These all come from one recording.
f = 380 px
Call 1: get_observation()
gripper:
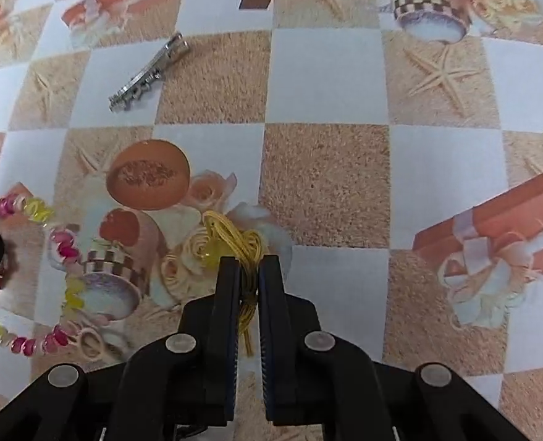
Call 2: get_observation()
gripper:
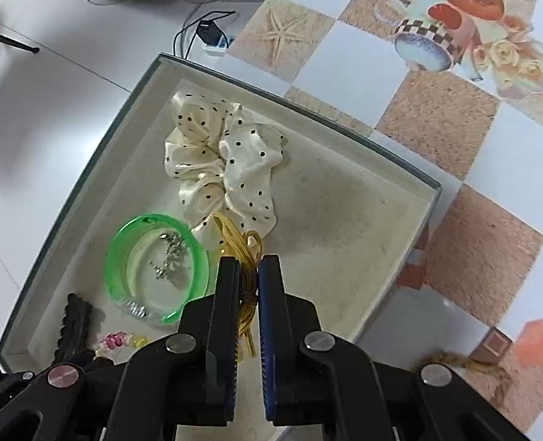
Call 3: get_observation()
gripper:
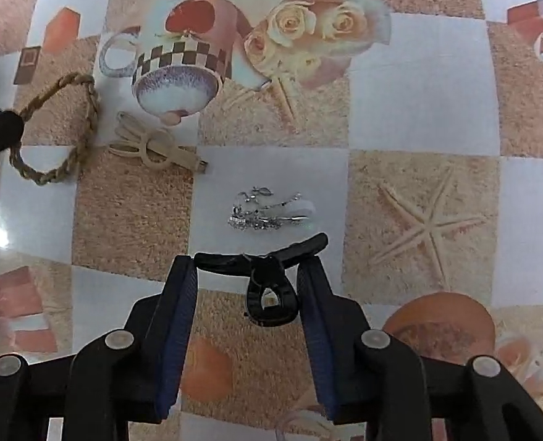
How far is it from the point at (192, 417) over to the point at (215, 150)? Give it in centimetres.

12.7 centimeters

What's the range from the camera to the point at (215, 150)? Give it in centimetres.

16.2 centimeters

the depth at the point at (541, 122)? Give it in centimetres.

13.3 centimeters

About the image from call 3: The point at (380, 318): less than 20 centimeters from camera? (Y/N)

Y

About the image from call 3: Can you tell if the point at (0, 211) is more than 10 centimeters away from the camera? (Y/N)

Y

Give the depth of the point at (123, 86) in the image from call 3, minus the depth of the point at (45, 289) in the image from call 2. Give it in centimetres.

-9.9 centimeters

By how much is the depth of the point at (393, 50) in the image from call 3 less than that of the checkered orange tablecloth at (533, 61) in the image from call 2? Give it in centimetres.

5.6 centimeters

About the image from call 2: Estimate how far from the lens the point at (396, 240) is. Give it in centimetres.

21.6 centimeters

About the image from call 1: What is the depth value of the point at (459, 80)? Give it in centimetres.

18.6 centimeters

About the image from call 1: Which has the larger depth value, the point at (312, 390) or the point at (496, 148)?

The point at (496, 148)

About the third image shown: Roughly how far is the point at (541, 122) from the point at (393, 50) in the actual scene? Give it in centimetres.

7.5 centimeters

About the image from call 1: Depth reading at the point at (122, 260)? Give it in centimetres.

19.7 centimeters

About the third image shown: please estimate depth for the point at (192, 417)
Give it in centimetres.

16.4 centimeters

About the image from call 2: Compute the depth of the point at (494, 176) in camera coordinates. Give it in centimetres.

20.5 centimeters

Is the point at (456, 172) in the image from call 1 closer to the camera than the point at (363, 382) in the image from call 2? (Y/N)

N

